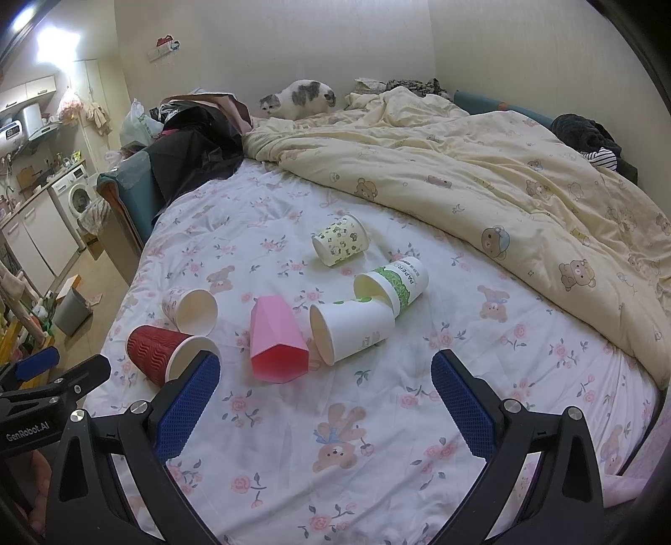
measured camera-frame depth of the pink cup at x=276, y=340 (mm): 251
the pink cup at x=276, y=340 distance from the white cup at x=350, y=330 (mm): 75
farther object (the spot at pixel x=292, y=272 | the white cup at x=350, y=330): spot at pixel x=292, y=272
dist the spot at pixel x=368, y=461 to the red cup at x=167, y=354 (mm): 226
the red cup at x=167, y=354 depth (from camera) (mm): 223
